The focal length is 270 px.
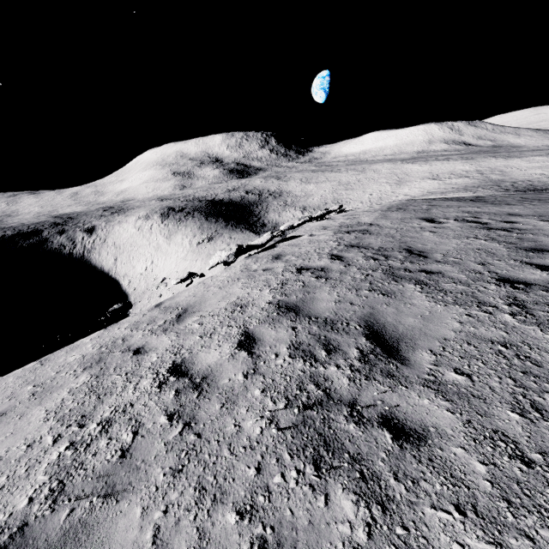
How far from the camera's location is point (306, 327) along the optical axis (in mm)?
4352

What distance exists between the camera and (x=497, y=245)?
6.72 metres

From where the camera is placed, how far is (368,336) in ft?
12.9

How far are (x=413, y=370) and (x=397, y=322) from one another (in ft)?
3.51

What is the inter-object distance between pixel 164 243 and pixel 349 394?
6951 cm

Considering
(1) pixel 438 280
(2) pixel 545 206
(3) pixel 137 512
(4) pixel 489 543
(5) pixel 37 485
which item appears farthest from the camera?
(2) pixel 545 206

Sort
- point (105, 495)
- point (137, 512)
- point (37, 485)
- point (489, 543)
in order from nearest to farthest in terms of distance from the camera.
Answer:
point (489, 543)
point (137, 512)
point (105, 495)
point (37, 485)

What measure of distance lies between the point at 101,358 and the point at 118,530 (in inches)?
130

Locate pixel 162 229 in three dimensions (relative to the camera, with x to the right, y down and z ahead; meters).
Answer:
(-28.19, -11.34, 69.12)

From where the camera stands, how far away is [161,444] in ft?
8.85

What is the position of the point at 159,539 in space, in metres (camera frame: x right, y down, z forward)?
(-0.83, 1.91, 1.98)

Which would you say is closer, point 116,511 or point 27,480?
point 116,511

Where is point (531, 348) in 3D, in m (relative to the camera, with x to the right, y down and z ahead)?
(3.08, 0.89, 3.29)

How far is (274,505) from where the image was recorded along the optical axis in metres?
2.08

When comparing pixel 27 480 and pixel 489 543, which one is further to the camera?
pixel 27 480

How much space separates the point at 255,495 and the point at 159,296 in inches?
2210

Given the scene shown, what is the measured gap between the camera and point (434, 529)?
6.01 feet

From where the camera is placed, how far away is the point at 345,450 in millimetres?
2410

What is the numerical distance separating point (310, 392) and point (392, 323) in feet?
6.00

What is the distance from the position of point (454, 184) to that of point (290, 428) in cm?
7847

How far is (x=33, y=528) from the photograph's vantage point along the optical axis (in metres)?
2.14

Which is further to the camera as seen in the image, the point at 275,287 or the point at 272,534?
the point at 275,287

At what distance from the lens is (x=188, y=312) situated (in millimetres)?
6039
